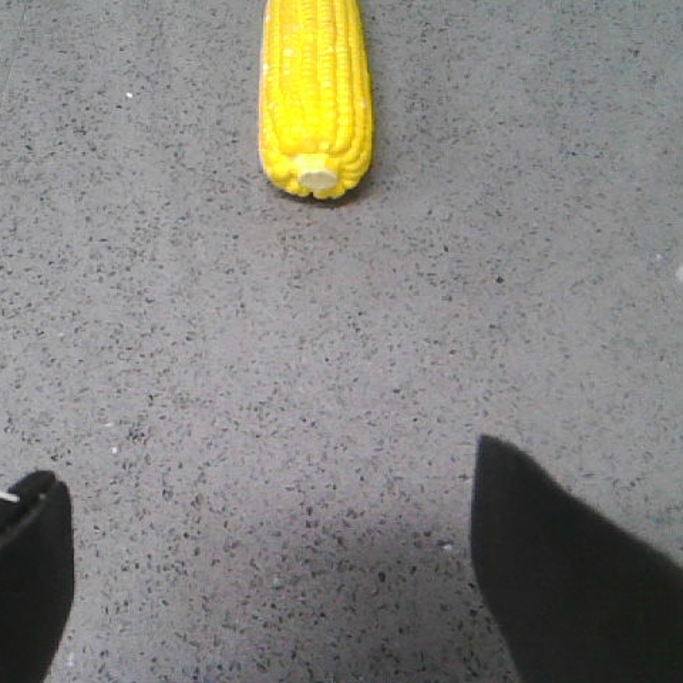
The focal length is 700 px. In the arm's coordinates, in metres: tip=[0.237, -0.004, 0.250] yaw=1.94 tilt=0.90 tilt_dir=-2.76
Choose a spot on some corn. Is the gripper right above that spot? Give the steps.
Corn: at (316, 84)
Spot straight below the gripper: (288, 637)
Error right in the picture ≈ 0.019 m
Error up in the picture ≈ 0.212 m
Picture right, in the arm's axes = (cos(yaw), sin(yaw)) = (cos(1.94), sin(1.94)) = (-0.361, 0.933)
Picture up, in the arm's axes = (-sin(yaw), cos(yaw)) = (-0.933, -0.361)
Move = error right × picture right + error up × picture up = 0.019 × (-0.361, 0.933) + 0.212 × (-0.933, -0.361) = (-0.205, -0.059) m
New position = tip + move = (0.237, -0.004) + (-0.205, -0.059) = (0.032, -0.063) m
Length of the move = √((-0.205)² + (-0.059)²) = 0.213 m
Lined up (within 0.02 m)? 0.213 ≥ 0.02, so no
